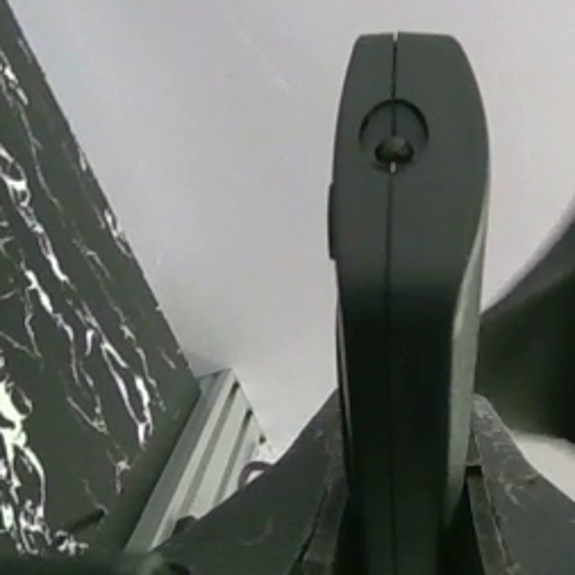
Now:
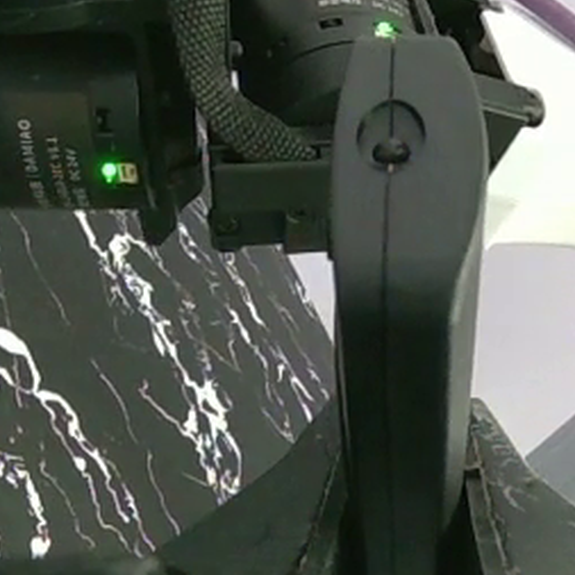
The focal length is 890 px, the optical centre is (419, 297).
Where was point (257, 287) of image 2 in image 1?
[60, 229]
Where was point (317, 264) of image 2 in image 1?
[129, 181]
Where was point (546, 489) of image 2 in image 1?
on the gripper
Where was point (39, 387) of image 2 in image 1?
out of view
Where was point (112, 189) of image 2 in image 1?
moved
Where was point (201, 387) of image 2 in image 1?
out of view
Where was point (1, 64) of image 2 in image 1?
out of view
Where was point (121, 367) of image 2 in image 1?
out of view
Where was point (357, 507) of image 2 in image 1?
on the gripper
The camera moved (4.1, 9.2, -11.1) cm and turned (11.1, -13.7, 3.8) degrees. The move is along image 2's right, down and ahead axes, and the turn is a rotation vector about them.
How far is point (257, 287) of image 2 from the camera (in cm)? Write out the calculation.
Same point in image 1: (60, 229)
Lens distortion: small
Without the rotation = (60, 229) rotated by (-11.1, 13.7, -3.8) degrees = (291, 417)
Parallax in y = 417 - 287 = 130 px
Pixels from centre = 417 - 297 = 120 px
Depth = (focal length × move down - pixels from centre × move ahead) / parallax = (890 × 9.2 - 120 × (-11.1)) / 130 = (8188 - (-1332)) / 130 = 9520 / 130 = 73.2 cm
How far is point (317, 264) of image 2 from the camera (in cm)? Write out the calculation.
Same point in image 1: (129, 181)
Lens distortion: small
Without the rotation = (129, 181) rotated by (-11.1, 13.7, -3.8) degrees = (352, 368)
Parallax in y = 368 - 264 = 104 px
Pixels from centre = 368 - 297 = 71 px
Depth = (focal length × move down - pixels from centre × move ahead) / parallax = (890 × 9.2 - 71 × (-11.1)) / 104 = (8188 - (-788.1)) / 104 = 8976.1 / 104 = 86.3 cm
